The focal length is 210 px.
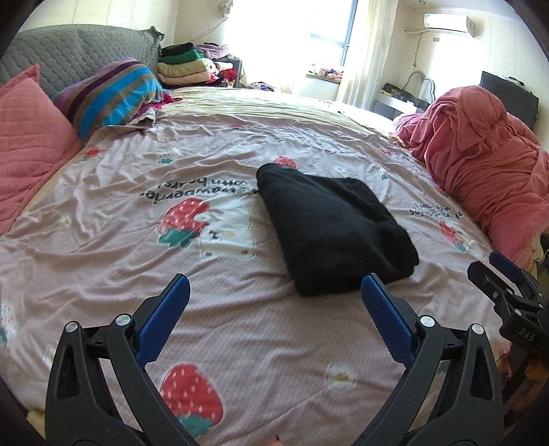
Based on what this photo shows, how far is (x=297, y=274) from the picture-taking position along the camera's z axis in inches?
8.70

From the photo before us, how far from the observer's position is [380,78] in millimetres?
2322

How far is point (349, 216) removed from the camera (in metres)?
0.272

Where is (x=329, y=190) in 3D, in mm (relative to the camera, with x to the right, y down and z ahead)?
(96, -49, 356)

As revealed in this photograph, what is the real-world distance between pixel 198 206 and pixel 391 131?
129.0 cm

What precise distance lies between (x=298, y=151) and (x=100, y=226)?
51.2 cm

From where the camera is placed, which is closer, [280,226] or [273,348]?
[273,348]

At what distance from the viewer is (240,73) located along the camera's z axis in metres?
2.102

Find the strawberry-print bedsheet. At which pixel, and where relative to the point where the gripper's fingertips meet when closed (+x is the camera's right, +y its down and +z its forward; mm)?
(240, 343), offset (-32, 83, 44)

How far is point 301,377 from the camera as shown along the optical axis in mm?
156

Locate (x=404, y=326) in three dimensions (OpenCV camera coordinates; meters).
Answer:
(0.052, 0.043, 0.065)

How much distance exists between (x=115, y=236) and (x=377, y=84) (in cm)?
337.1

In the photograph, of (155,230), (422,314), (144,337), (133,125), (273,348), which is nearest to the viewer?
(144,337)

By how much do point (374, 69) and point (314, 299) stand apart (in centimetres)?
326.1

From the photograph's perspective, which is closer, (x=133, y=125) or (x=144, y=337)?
(x=144, y=337)

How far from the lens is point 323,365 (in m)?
0.167

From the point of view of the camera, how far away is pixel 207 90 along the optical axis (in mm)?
1297

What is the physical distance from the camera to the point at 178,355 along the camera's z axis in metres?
0.151
